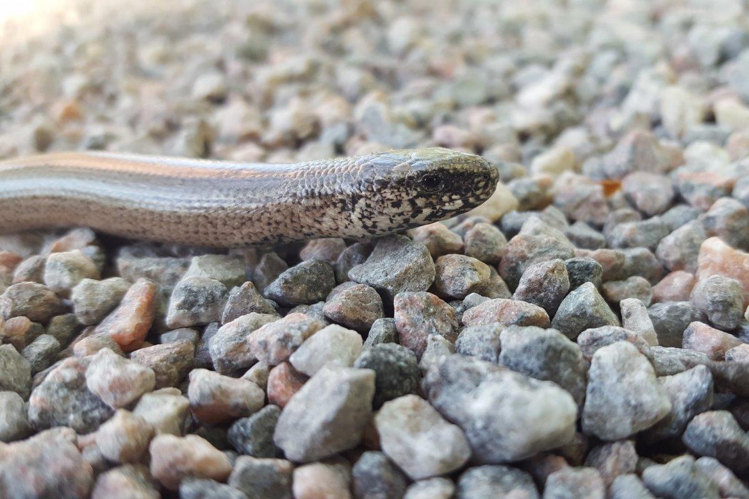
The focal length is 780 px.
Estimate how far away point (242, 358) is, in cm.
9.8
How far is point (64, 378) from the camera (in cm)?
9.2
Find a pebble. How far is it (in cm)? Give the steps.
Location: (499, 408)
Endpoints: (424, 378), (572, 436)
Size in the image = √((572 - 424)² + (436 - 378)²) = 159 px
Real size ≈ 1.6 cm
Depth = focal length · real size / size in the image = 780 · 1.6 / 159 = 7.8 cm
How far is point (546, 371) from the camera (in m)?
0.084
